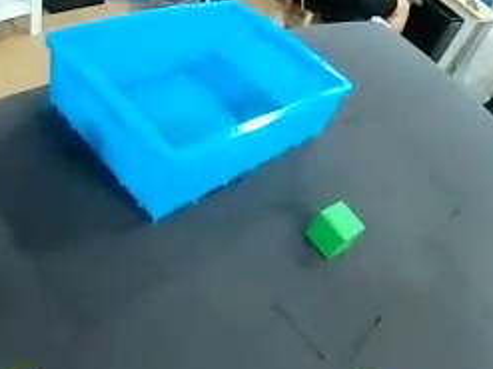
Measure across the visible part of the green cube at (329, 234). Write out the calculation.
True size ≈ 4.1 cm
Edges: (316, 248), (353, 211)
Apparent size = √((353 - 316)² + (248 - 211)²) = 52 px
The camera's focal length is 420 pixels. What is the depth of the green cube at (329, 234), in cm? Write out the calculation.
Depth = focal length × true size / apparent size = 420 × 4.1 / 52 = 33.1 cm
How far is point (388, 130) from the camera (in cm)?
46.4
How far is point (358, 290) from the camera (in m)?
0.309
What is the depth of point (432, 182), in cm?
42.6
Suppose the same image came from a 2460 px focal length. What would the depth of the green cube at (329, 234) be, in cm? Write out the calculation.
Depth = focal length × true size / apparent size = 2460 × 4.1 / 52 = 194.0 cm
